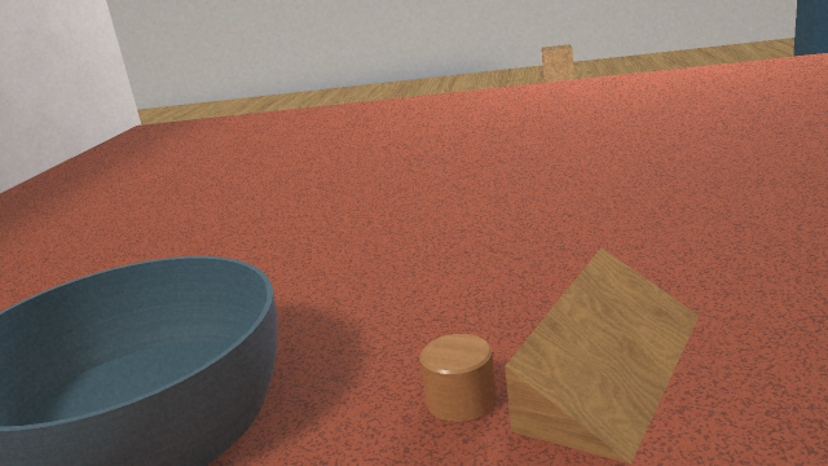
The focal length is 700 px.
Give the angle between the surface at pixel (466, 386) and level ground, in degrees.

90 deg

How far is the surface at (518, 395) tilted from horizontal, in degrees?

90 deg

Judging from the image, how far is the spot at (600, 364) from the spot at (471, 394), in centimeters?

6 cm

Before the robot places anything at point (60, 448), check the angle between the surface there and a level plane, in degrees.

84 deg

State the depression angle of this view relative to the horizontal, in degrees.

22 deg

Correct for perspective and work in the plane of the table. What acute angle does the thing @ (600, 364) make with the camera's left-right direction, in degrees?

58 deg

